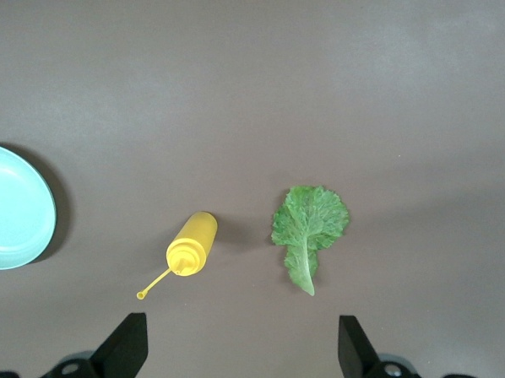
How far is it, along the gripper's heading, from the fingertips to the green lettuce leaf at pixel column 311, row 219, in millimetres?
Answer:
About 346 millimetres
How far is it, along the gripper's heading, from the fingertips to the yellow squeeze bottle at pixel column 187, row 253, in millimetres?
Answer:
About 209 millimetres
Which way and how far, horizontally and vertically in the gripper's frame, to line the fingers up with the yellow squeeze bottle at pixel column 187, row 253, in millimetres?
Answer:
79 millimetres left / 21 millimetres down
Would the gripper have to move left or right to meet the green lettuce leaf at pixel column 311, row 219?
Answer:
Right
